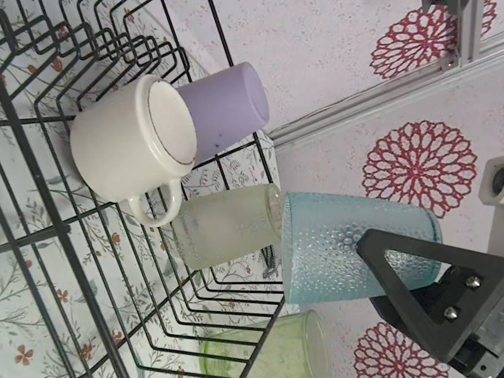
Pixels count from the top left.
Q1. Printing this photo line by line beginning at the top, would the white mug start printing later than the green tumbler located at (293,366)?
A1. no

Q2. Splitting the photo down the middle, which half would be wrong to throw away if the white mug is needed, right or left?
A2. left

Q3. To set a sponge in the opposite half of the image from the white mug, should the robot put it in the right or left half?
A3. right

